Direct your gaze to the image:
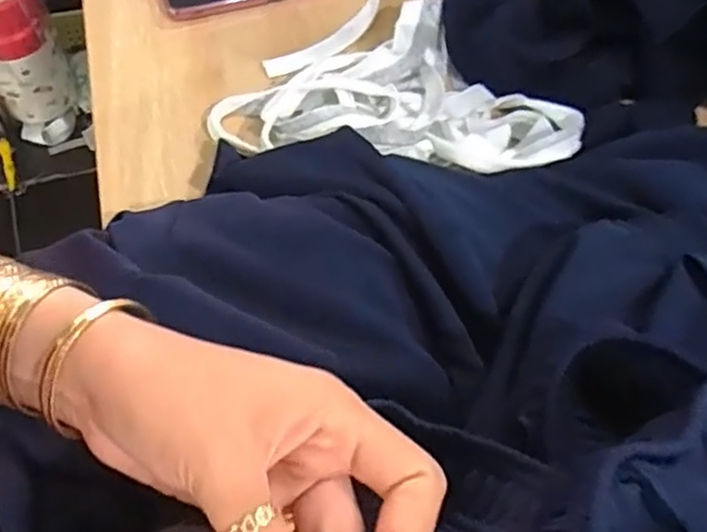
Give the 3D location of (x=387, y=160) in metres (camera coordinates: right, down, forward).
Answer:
(0.022, -0.070, 0.461)

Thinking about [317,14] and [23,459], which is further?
[317,14]

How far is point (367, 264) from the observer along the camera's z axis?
0.389 m

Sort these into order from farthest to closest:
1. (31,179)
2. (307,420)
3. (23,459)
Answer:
(31,179) → (23,459) → (307,420)

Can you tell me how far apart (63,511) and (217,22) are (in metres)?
0.382

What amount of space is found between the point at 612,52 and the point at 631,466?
375 mm

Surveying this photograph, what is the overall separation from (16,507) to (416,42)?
0.401 meters

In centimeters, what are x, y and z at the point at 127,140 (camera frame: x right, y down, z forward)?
(-16.4, -9.1, 48.8)

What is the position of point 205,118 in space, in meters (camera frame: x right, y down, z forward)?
(-0.110, -0.109, 0.504)

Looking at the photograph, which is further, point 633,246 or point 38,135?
point 38,135

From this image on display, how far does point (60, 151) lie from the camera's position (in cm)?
88.4

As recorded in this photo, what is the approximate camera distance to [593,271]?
391 millimetres

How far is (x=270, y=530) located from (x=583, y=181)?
356 mm

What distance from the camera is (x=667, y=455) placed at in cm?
24.4

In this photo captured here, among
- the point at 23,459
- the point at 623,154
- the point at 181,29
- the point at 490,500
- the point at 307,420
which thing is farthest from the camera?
the point at 181,29

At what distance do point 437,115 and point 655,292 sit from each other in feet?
0.619

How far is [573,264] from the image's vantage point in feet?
1.304

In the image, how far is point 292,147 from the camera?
0.450 meters

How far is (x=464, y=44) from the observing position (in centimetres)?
55.4

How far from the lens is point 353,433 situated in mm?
224

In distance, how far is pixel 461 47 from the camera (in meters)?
0.553

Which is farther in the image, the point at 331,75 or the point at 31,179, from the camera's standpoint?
the point at 31,179

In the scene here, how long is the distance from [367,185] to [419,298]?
0.266 ft
